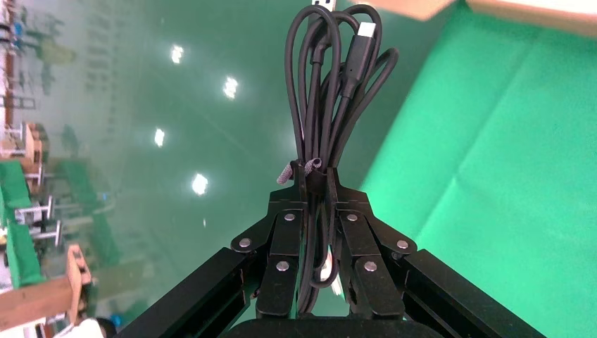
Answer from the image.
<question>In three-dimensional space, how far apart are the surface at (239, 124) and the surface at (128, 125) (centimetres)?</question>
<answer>63.7 centimetres</answer>
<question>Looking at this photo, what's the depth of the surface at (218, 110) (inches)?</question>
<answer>29.5 inches</answer>
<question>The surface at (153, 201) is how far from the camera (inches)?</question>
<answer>41.1 inches</answer>
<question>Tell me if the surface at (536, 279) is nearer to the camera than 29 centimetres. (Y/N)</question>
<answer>N</answer>
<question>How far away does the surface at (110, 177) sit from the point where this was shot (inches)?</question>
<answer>50.7 inches</answer>
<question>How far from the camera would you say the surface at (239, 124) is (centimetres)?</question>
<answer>70.4 centimetres</answer>
